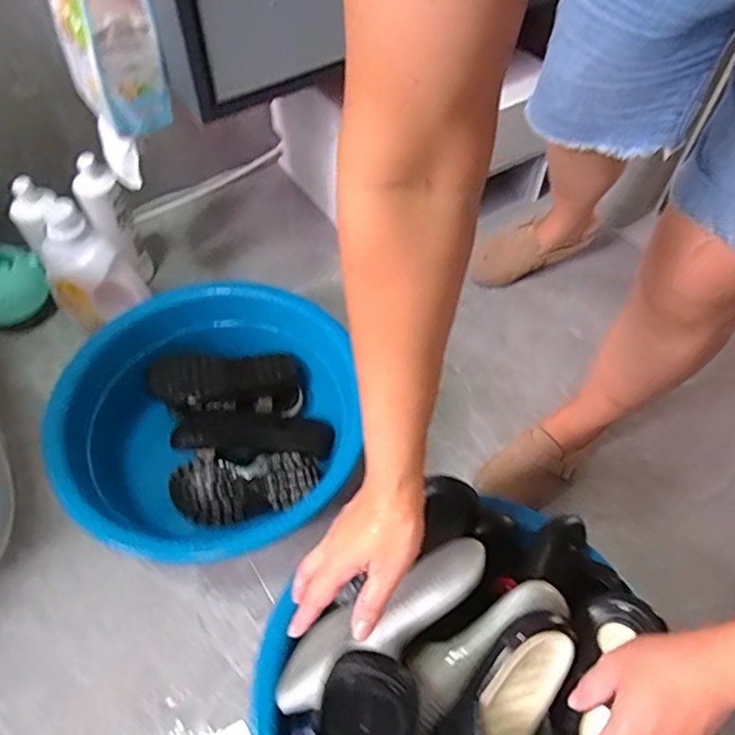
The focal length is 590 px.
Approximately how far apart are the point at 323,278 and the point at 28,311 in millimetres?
569

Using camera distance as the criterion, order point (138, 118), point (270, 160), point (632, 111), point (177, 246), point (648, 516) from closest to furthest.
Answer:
1. point (632, 111)
2. point (138, 118)
3. point (648, 516)
4. point (177, 246)
5. point (270, 160)

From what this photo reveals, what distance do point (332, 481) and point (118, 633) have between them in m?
0.38

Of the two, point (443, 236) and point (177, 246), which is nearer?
point (443, 236)

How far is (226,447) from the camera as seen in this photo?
3.009 feet

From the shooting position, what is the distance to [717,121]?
526 mm

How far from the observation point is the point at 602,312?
115.9 cm

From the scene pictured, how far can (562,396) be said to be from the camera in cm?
106.6

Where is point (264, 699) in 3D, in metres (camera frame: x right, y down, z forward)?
(-0.111, 0.359, 0.627)

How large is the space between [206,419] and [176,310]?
187mm

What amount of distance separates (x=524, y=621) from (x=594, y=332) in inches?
28.59

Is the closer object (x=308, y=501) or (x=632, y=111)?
(x=632, y=111)

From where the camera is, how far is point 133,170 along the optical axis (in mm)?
894

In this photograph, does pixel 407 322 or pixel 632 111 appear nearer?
pixel 407 322

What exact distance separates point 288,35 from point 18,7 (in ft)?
2.04

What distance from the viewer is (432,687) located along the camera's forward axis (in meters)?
0.56

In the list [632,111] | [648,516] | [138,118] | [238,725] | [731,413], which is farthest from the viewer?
[731,413]

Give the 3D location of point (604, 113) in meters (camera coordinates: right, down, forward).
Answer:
(0.257, -0.276, 0.661)

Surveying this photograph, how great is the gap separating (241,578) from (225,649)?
9.5 cm

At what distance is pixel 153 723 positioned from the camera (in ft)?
2.48

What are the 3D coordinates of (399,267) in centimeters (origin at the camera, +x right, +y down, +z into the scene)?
(1.8, -5.6, 33.5)

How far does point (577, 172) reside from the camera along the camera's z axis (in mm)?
920

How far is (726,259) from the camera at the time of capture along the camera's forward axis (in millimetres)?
544
